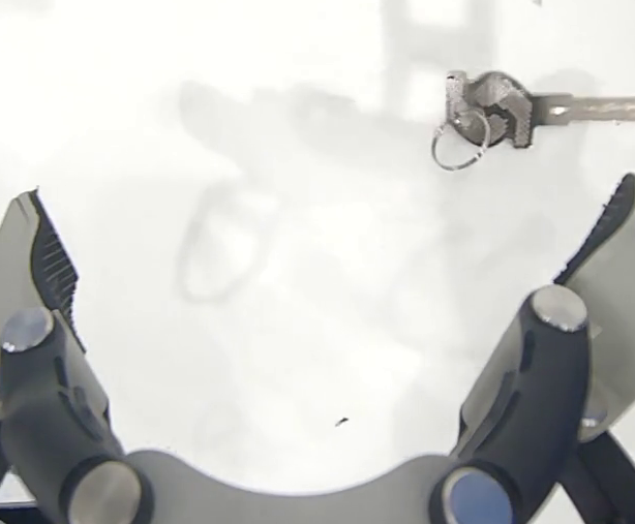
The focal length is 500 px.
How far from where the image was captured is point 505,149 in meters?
0.168

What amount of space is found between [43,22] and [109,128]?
48 millimetres

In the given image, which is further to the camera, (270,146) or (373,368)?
(373,368)

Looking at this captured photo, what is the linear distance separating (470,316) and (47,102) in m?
0.201

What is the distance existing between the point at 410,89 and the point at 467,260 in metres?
0.074

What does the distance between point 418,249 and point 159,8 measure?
13.6 centimetres

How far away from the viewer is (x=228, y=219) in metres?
0.213

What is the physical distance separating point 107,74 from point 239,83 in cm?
5.6

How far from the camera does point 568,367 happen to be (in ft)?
0.259

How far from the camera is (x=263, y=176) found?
196mm

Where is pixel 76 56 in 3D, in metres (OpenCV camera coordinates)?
(-0.098, -0.081, 0.181)

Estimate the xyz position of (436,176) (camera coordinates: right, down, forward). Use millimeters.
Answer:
(43, -31, 180)

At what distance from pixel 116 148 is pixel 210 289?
0.259 ft

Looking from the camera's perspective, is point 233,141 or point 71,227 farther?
point 71,227

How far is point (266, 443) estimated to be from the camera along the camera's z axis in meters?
0.298

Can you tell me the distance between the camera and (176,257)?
9.13 inches

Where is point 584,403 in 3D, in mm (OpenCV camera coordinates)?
(40, 21, 77)

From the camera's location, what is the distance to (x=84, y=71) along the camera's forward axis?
0.184 m

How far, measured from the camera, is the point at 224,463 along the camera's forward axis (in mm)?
319

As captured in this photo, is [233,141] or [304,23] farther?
[233,141]

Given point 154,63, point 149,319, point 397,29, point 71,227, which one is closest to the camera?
point 397,29

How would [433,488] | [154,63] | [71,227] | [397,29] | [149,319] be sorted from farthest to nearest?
[149,319] > [71,227] > [154,63] > [397,29] > [433,488]

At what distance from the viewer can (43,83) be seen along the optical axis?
0.191m
